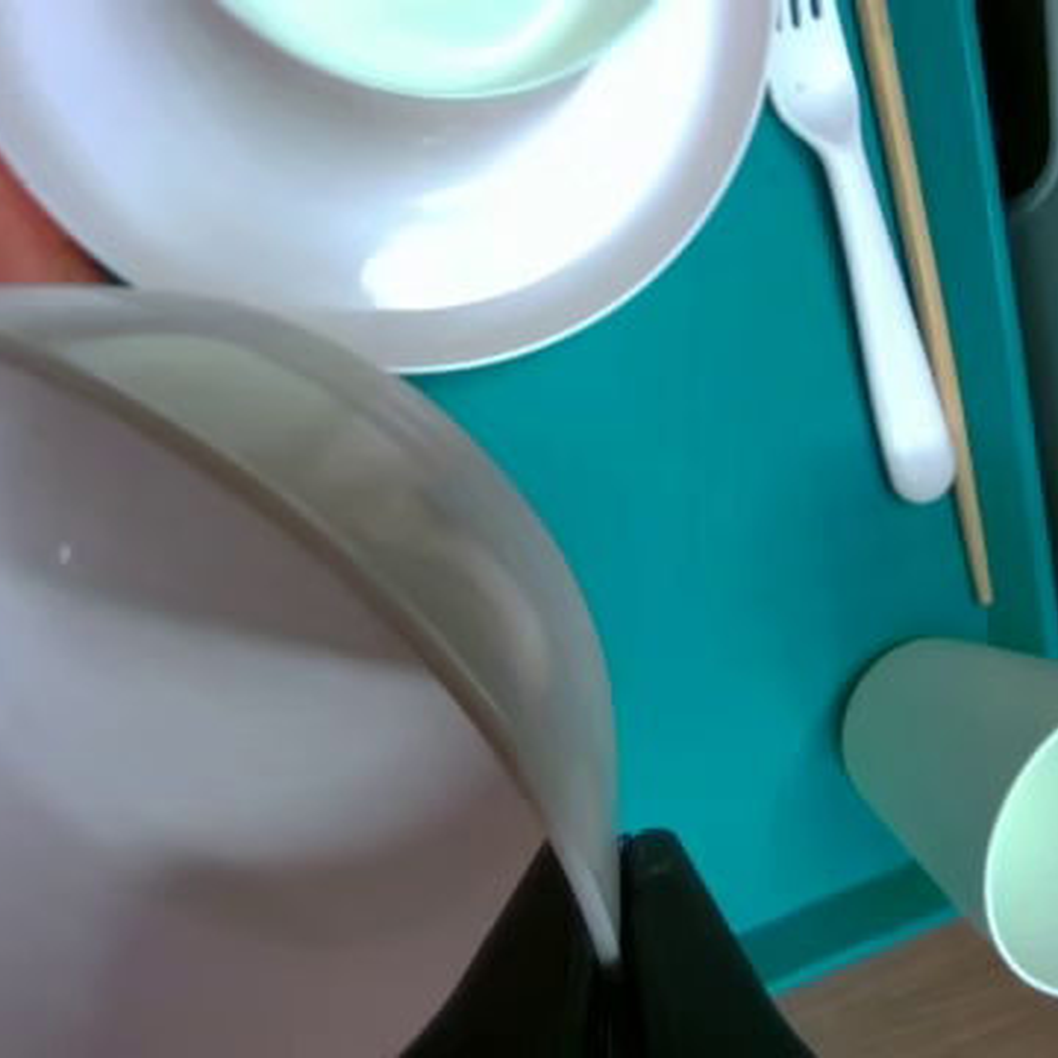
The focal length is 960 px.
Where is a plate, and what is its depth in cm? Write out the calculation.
Location: (430, 224)
Edges: (30, 186), (727, 186)
Size in the image = 727 - 30 = 697 px
True size ≈ 15.5 cm
Distance from the camera = focal length * true size / size in the image = 960 * 15.5 / 697 = 21.3 cm
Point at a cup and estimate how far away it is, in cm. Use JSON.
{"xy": [994, 750], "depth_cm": 22.1}
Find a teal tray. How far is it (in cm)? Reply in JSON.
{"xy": [680, 436], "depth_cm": 26.5}
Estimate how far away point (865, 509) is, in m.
0.283
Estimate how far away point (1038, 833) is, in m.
0.248
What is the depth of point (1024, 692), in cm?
23.3
